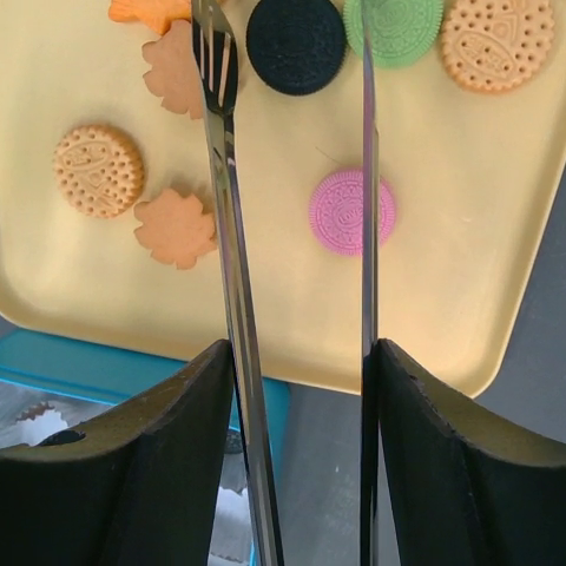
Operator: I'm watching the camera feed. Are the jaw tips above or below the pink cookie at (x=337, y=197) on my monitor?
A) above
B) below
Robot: B
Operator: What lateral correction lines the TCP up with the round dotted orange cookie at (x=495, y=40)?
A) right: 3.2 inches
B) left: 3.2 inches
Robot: A
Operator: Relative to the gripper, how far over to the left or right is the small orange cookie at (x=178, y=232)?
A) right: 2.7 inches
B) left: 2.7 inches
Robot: B
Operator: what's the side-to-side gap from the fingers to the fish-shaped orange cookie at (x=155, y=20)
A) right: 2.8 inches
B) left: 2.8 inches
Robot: B
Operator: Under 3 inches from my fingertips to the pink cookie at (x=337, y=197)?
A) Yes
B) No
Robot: B
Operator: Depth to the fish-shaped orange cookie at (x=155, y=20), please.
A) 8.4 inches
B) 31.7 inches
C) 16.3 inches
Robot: A
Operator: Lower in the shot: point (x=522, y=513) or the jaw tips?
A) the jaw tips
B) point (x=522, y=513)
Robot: B
